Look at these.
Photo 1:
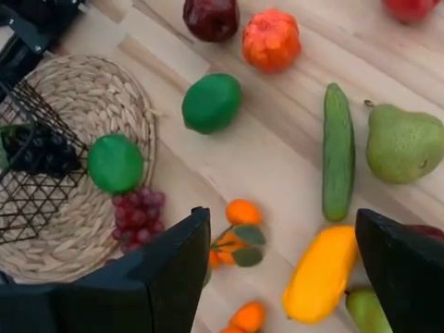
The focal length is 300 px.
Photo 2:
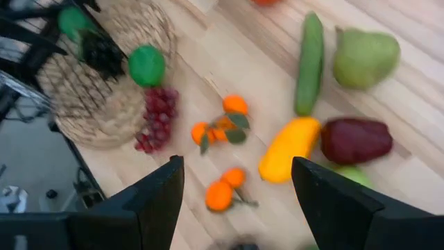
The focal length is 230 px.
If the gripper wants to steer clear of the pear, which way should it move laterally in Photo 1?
left
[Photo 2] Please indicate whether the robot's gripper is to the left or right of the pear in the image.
left
